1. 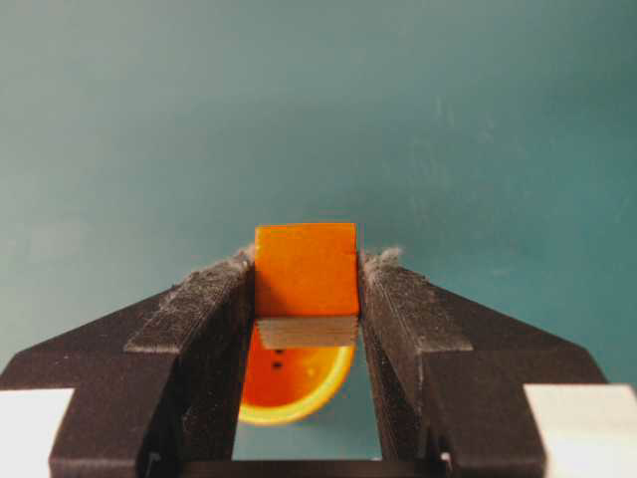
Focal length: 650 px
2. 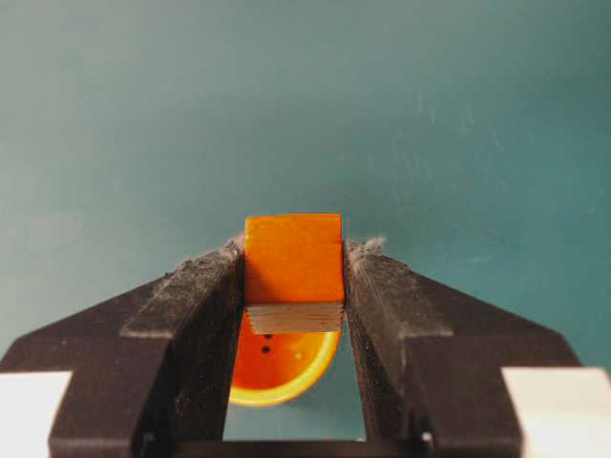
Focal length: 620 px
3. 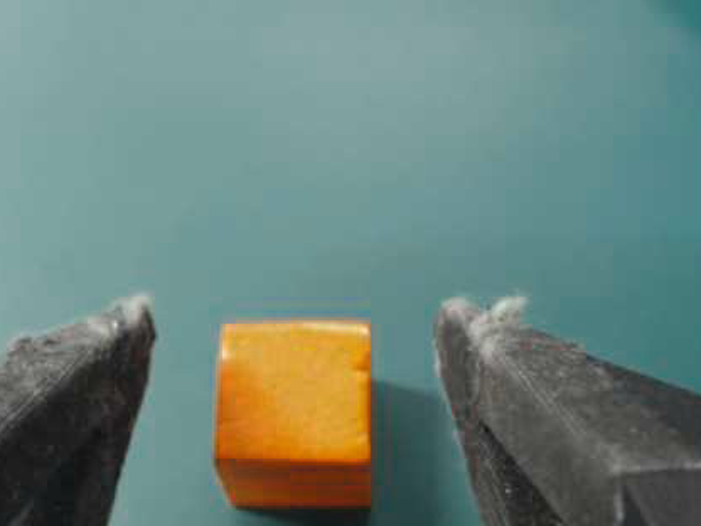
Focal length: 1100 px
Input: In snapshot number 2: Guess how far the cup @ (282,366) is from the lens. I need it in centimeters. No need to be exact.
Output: 27 cm
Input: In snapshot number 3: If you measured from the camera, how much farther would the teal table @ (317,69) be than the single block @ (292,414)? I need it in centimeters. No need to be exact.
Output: 7 cm
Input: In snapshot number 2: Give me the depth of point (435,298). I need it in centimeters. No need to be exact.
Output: 11 cm
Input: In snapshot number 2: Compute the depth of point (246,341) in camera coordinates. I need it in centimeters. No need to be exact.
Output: 28 cm
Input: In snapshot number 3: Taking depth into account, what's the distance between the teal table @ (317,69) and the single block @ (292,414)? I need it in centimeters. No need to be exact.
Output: 9 cm
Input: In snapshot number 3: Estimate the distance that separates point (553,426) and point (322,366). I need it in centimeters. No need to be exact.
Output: 6 cm
